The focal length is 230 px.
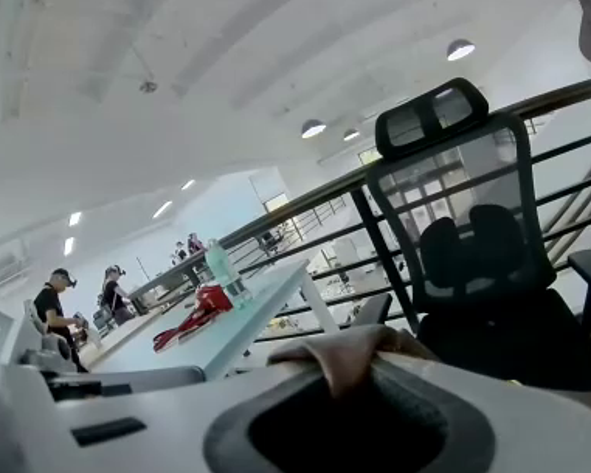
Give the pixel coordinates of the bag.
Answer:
(368,345)

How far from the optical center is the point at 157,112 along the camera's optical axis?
326.8 centimetres

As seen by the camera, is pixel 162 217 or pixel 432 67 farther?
pixel 162 217

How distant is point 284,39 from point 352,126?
285.4cm

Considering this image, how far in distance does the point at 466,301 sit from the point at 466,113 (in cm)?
57.8

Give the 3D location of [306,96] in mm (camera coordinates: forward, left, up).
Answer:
(4532, -124, 2931)

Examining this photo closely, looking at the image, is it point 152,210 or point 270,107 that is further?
point 152,210

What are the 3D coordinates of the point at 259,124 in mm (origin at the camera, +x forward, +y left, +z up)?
(4905, 841, 2407)

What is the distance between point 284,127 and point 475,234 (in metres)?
5.573

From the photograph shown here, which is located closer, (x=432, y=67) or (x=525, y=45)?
(x=525, y=45)

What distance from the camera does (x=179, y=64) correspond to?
287.8cm

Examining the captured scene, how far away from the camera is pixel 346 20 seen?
290.6 centimetres

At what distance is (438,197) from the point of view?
1.990ft

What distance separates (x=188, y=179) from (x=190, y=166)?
21.9cm

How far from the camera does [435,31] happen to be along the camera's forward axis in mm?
2968

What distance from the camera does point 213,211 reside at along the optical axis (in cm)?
607.9

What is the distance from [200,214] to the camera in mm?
5983

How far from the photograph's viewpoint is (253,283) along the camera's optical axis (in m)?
1.079
